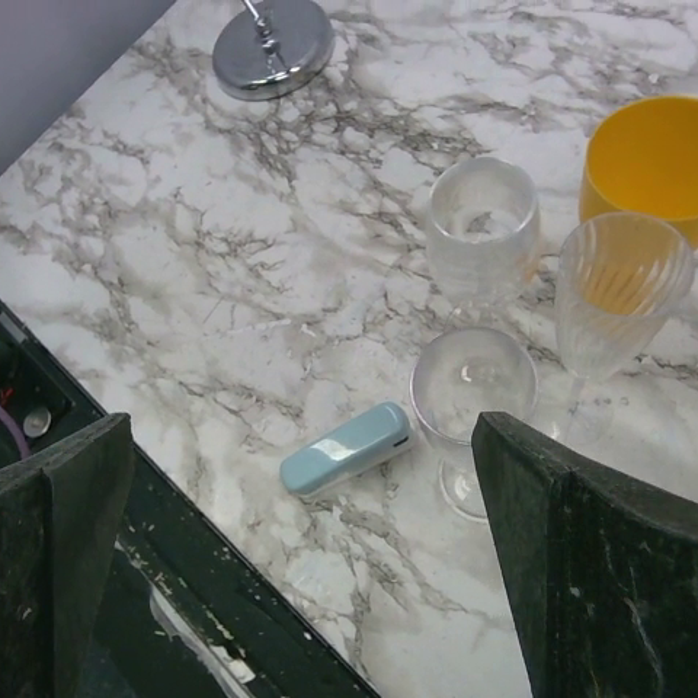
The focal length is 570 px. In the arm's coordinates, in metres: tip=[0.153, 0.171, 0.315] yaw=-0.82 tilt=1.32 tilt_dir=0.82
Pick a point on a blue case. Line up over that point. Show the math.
Blue case: at (377, 435)
Spot straight below the gripper: (429, 544)
Gap right in the image ≈ -0.025 m
Gap up in the image ≈ 0.070 m
Image right, in the arm's axes = (cos(yaw), sin(yaw)) = (cos(-0.82), sin(-0.82)) = (0.682, -0.731)
Image up, in the arm's axes = (-sin(yaw), cos(yaw)) = (0.731, 0.682)
Move = gap right × image right + gap up × image up = -0.025 × (0.682, -0.731) + 0.070 × (0.731, 0.682) = (0.034, 0.066) m
Goal = tip + move = (0.153, 0.171) + (0.034, 0.066) = (0.187, 0.237) m
Length of the move = √(0.034² + 0.066²) = 0.074 m
Lined up already (within 0.02 m)? 0.074 ≥ 0.02, so no
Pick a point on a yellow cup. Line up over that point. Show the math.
Yellow cup: at (671, 159)
Spot straight below the gripper: (429, 544)
Gap right in the image ≈ 0.174 m
Gap up in the image ≈ 0.194 m
Image right, in the arm's axes = (cos(yaw), sin(yaw)) = (cos(-0.82), sin(-0.82)) = (0.682, -0.731)
Image up, in the arm's axes = (-sin(yaw), cos(yaw)) = (0.731, 0.682)
Move = gap right × image right + gap up × image up = 0.174 × (0.682, -0.731) + 0.194 × (0.731, 0.682) = (0.260, 0.005) m
Goal = tip + move = (0.153, 0.171) + (0.260, 0.005) = (0.413, 0.176) m
Length of the move = √(0.260² + 0.005²) = 0.260 m
Lined up already (within 0.02 m)? 0.260 ≥ 0.02, so no
